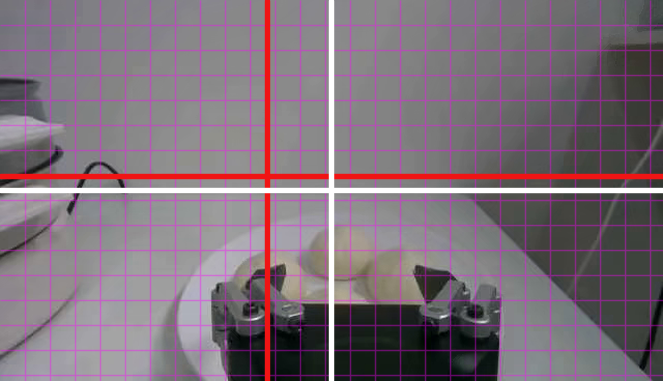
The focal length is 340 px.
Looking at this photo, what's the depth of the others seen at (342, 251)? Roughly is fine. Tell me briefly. Roughly 15 inches from the viewpoint.
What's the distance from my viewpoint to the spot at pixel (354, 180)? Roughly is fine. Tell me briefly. Roughly 24 inches from the viewpoint.
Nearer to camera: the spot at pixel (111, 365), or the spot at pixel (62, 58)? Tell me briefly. The nearer one is the spot at pixel (111, 365).
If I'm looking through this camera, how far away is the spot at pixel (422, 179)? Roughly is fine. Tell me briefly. Close to 24 inches.
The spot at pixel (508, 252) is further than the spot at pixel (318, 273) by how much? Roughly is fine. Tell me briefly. 4 inches more distance.
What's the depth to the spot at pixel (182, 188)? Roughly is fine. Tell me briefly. Close to 24 inches.
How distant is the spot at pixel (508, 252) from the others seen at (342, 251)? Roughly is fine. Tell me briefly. Just about 11 inches.
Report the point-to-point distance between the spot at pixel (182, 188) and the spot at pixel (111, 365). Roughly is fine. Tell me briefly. Roughly 15 inches in a straight line.
